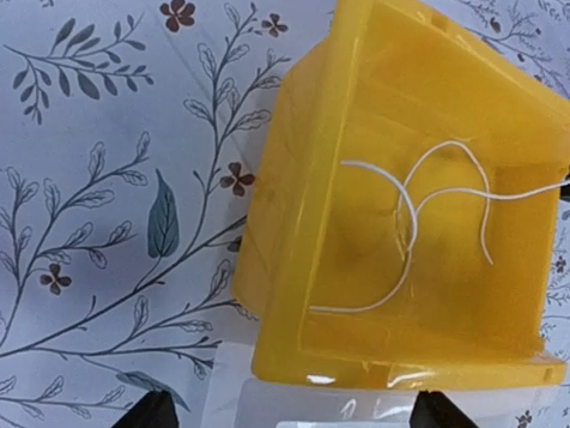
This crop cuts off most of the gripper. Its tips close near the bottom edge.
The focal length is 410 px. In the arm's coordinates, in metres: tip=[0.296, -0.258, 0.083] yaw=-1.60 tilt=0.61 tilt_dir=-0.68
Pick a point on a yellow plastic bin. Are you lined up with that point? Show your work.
Yellow plastic bin: at (399, 80)
Where the gripper would land if lowered vertically: (278, 396)
Error right in the picture ≈ 0.064 m
Error up in the picture ≈ 0.105 m
Picture right, in the arm's axes = (cos(yaw), sin(yaw)) = (cos(-1.60), sin(-1.60)) = (-0.029, -1.000)
Picture up, in the arm's axes = (-sin(yaw), cos(yaw)) = (1.000, -0.029)
Move = error right × picture right + error up × picture up = 0.064 × (-0.029, -1.000) + 0.105 × (1.000, -0.029) = (0.103, -0.067) m
New position = tip + move = (0.296, -0.258) + (0.103, -0.067) = (0.399, -0.325) m
Distance to move = √(0.103² + (-0.067)²) = 0.123 m
Lined up (within 0.02 m)? 0.123 ≥ 0.02, so no
